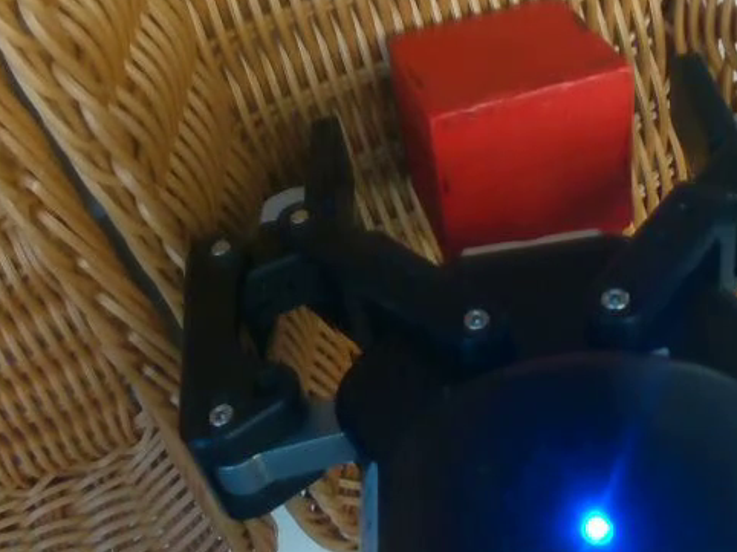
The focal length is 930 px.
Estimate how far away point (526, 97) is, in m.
0.221
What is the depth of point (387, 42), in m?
0.262
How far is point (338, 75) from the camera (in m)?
0.266
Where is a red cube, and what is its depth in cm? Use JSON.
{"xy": [517, 100], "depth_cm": 22.1}
